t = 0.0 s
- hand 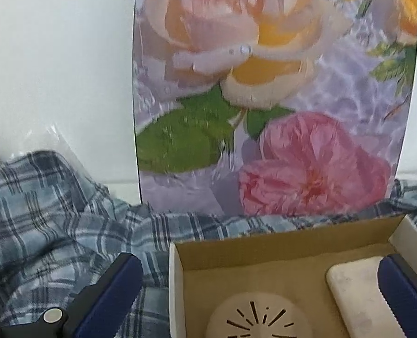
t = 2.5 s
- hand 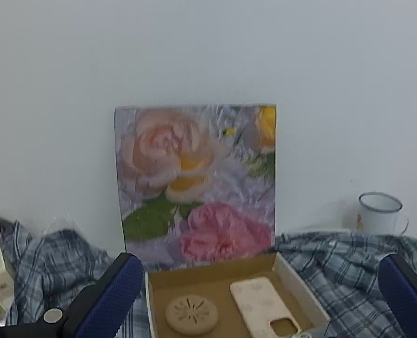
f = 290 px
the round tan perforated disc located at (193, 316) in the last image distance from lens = 38 cm
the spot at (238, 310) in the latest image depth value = 40 cm
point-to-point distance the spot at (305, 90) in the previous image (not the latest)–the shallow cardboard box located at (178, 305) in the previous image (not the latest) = 22 cm
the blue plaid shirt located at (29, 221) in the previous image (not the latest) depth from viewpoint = 24 cm
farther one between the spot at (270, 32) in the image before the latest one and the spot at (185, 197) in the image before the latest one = The spot at (185, 197) in the image before the latest one
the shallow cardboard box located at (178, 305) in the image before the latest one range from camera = 19 cm
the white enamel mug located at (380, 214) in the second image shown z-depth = 51 cm
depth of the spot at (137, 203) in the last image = 51 cm
